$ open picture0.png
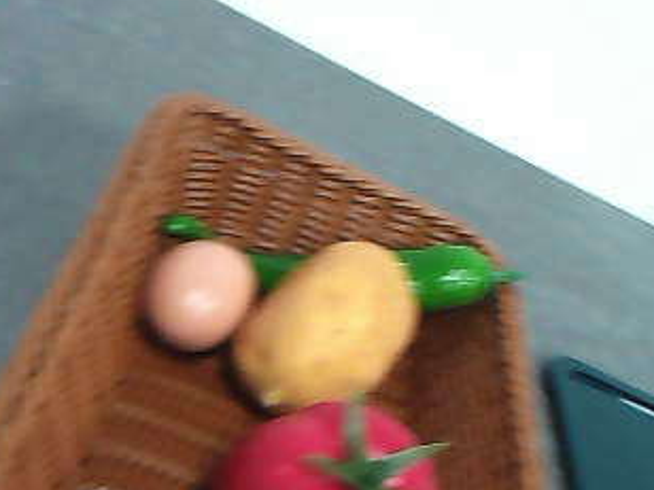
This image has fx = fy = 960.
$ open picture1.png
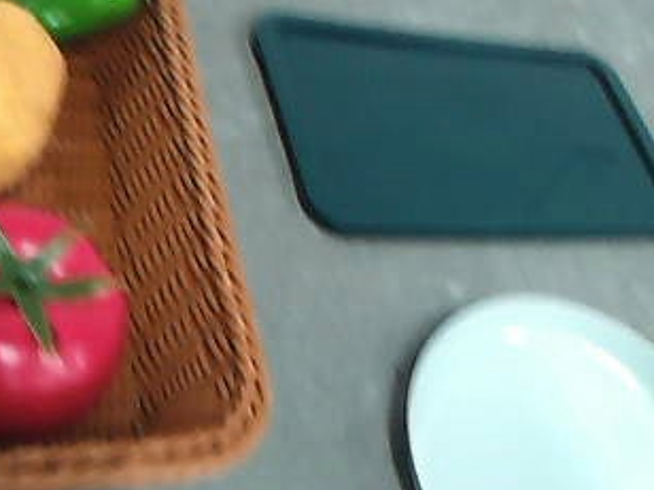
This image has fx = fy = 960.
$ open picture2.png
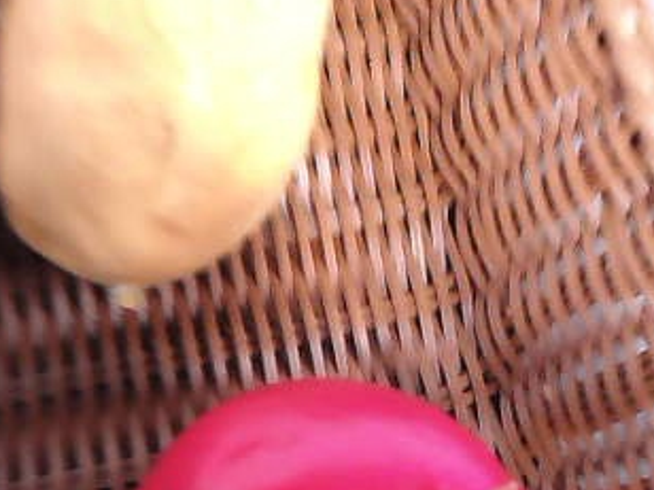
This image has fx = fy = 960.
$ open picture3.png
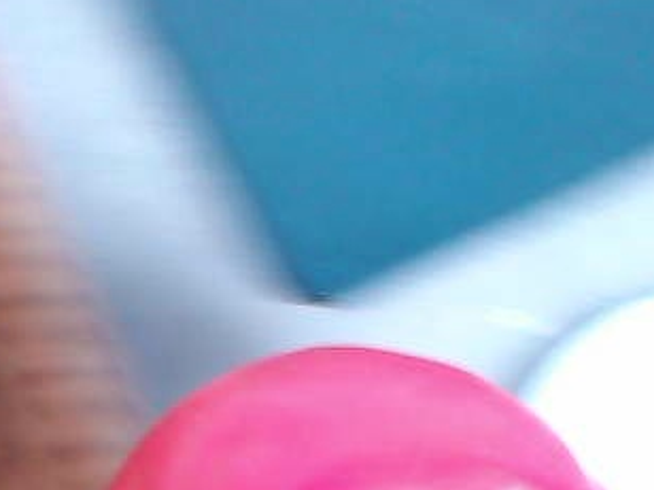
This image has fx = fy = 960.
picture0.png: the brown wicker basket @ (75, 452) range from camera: 13.0 in
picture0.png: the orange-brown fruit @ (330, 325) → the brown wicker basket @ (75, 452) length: 4.1 in
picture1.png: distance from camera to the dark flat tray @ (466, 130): 23.2 in
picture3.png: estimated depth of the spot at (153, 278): 12.6 in
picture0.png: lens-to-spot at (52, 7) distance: 24.1 in
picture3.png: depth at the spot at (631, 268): 13.9 in
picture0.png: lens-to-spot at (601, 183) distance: 32.2 in
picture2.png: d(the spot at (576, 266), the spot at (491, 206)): 1.1 in
